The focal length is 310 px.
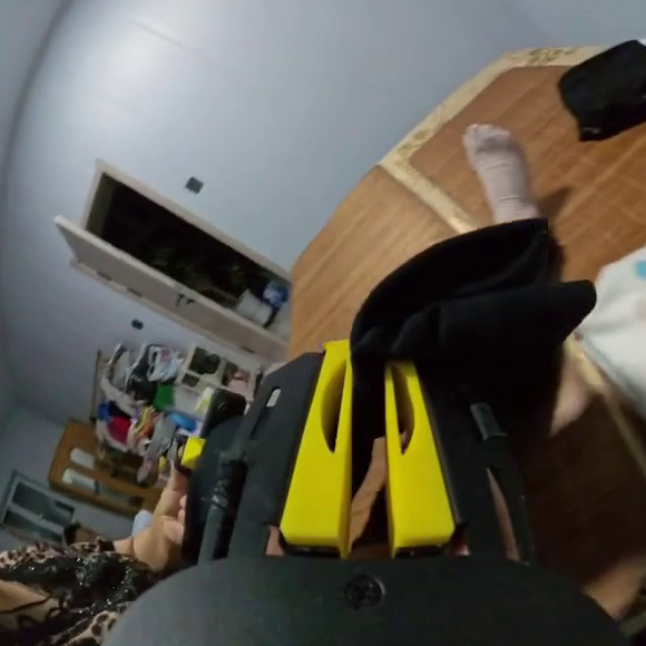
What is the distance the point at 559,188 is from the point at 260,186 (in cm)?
187.4

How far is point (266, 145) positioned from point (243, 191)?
1.121ft

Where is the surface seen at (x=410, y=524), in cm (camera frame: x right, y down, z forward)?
(1.8, 4.3, 5.6)

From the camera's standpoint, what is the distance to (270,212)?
2076mm

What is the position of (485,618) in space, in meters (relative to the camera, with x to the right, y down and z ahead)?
(0.025, 0.048, 0.031)

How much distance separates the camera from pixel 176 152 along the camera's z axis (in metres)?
1.78

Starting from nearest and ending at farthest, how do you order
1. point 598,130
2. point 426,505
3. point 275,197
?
point 426,505 → point 598,130 → point 275,197

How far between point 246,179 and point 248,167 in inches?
3.30

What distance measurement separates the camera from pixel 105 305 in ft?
8.23

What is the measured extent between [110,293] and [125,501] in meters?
2.85

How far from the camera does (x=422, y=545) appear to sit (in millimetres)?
53

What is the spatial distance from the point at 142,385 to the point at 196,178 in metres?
1.78

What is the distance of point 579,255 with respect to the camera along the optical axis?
1.035ft

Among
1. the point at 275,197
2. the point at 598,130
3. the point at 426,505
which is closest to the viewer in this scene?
the point at 426,505

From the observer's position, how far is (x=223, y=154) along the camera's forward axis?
1805 mm

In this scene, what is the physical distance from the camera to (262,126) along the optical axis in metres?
1.69

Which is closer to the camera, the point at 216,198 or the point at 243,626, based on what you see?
the point at 243,626

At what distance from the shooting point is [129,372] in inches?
99.71

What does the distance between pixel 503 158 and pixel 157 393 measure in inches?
115.04

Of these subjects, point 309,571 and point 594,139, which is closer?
point 309,571

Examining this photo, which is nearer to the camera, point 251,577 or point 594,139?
point 251,577

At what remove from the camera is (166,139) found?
1.71 meters

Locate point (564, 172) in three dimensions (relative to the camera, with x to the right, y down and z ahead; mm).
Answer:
(394, -274, 394)
